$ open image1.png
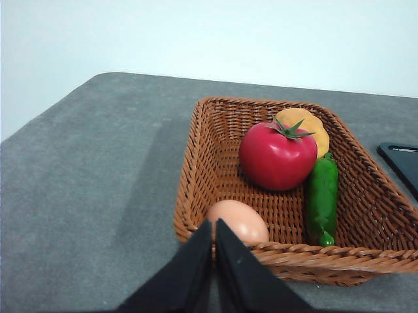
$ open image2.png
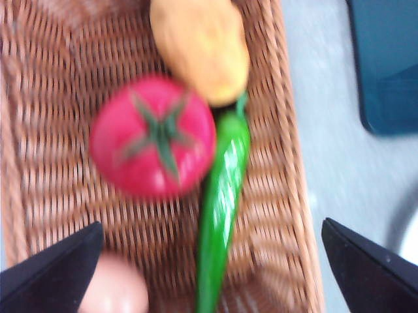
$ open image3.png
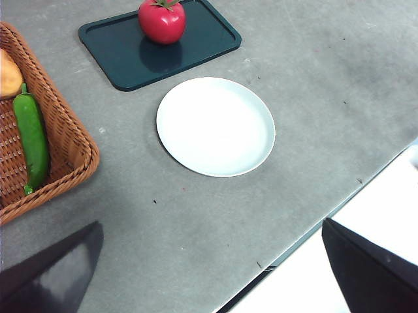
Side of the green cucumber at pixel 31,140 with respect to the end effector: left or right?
left
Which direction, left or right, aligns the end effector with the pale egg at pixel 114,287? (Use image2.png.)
left
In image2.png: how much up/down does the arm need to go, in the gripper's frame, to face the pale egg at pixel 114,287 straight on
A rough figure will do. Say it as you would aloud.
nine centimetres down
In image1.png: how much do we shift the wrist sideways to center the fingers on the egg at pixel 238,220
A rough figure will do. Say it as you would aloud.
two centimetres right
